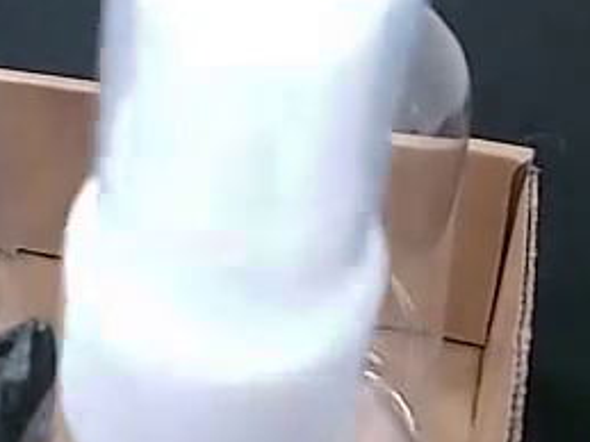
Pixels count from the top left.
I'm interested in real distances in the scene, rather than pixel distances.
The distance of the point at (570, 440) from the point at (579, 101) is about 11.6 centimeters.
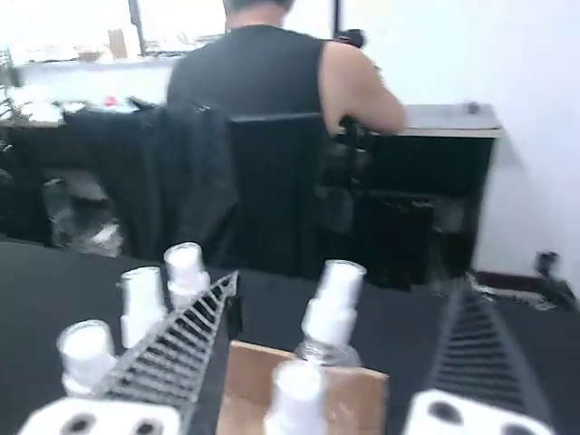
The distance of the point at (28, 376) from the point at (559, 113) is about 139.9 centimeters.
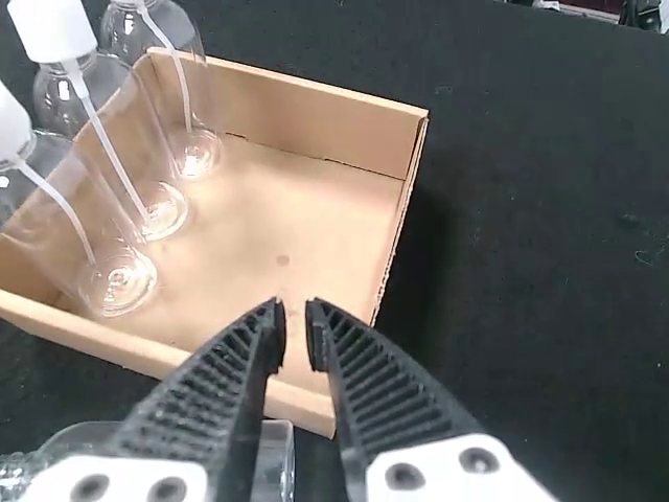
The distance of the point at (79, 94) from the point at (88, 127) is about 1.4 centimeters.
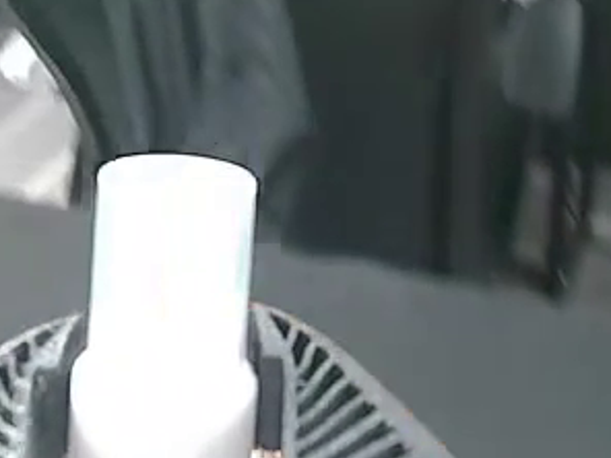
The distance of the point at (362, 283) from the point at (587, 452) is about 15.1 centimeters.
